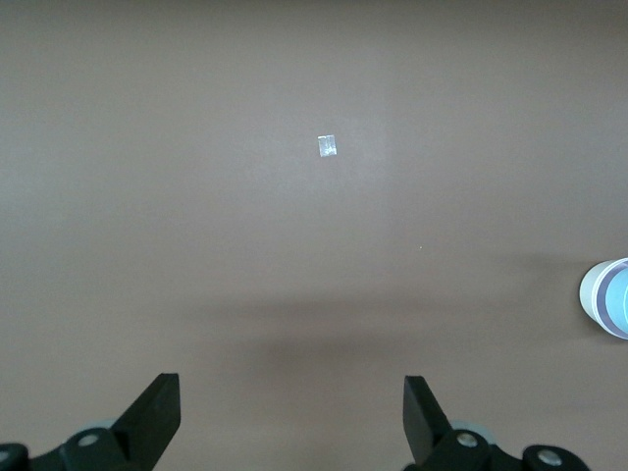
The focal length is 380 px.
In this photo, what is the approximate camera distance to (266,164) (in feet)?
1.88

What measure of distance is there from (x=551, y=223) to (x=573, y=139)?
5.04 inches

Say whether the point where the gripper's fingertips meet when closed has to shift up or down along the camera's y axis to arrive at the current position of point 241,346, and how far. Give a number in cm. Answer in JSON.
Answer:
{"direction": "down", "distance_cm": 10.7}

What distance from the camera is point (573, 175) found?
0.57 metres

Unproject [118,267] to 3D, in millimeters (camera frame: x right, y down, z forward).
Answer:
(-310, 43, 590)

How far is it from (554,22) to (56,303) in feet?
2.85

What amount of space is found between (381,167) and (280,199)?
0.525 feet

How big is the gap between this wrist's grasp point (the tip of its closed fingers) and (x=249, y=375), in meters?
0.47

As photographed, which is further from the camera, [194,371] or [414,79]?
[194,371]

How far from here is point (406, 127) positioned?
1.859 ft

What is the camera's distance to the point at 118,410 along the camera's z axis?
0.61 metres

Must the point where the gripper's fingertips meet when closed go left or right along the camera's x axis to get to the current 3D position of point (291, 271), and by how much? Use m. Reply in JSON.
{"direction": "left", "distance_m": 0.028}

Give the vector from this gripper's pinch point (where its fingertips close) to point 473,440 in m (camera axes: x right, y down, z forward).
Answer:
(0.053, -0.008, -0.062)

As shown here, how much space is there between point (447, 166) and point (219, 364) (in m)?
0.47

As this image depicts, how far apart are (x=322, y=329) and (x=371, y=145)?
291 mm

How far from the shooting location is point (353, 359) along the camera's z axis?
1.963 feet

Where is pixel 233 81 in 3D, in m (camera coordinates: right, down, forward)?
(-0.125, -0.235, 0.563)

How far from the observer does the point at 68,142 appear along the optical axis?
1.879ft

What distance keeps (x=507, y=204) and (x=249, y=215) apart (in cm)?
39.3

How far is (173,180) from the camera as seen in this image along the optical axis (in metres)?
0.58

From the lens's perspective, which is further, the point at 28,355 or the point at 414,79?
the point at 28,355

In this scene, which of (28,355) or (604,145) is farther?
(28,355)

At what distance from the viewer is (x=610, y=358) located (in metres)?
0.60

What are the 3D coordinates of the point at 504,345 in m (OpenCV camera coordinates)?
(0.296, 0.167, 0.595)

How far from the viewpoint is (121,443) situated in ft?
0.37
